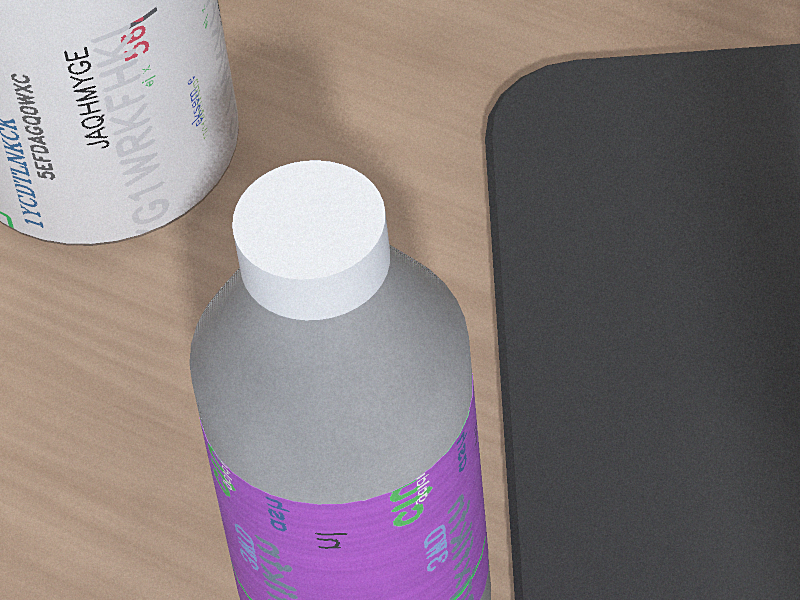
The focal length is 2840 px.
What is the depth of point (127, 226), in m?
0.728
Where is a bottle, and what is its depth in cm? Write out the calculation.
Pixel: (339, 403)
Edge pixels: (196, 398), (471, 373)
Apparent size = √((471 − 196)² + (398 − 373)²) = 276 px
Real size ≈ 5.7 cm
Depth = focal length × real size / apparent size = 2840 × 5.7 / 276 = 58.7 cm
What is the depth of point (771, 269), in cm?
70.3
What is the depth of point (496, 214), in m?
0.721
